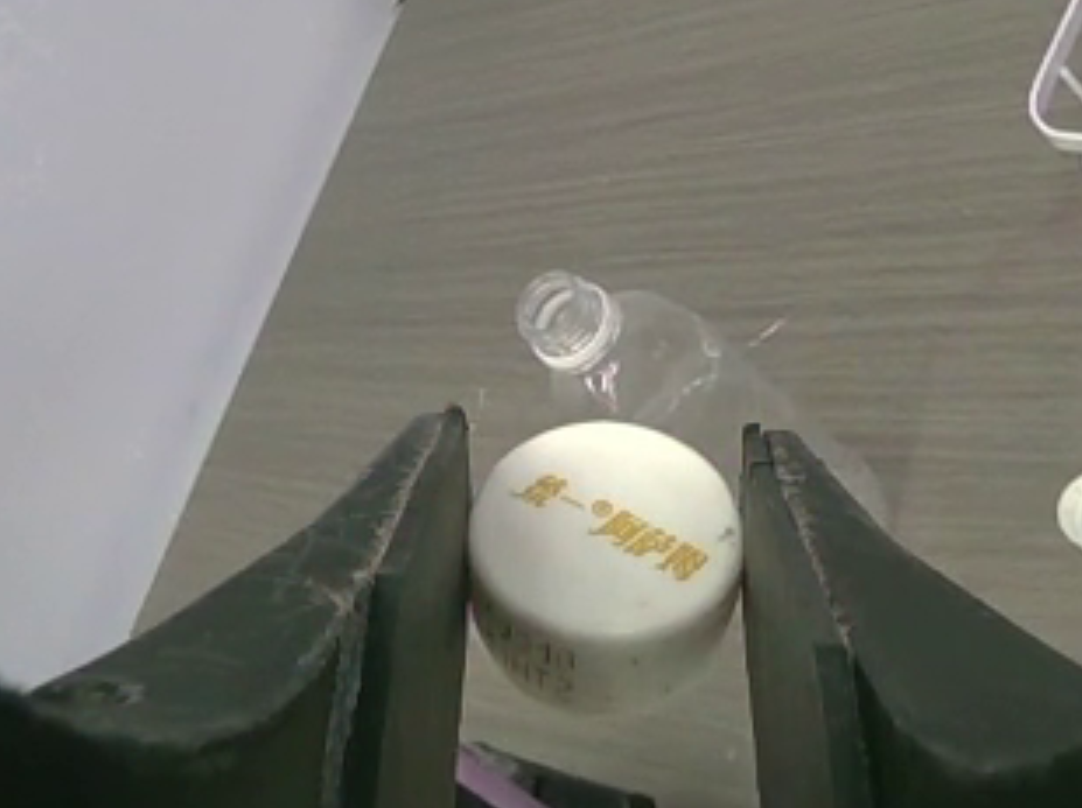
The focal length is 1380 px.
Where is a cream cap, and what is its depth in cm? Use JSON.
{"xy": [604, 564], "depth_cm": 13.4}
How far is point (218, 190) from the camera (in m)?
1.002
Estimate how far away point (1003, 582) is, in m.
0.538
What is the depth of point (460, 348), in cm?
80.5
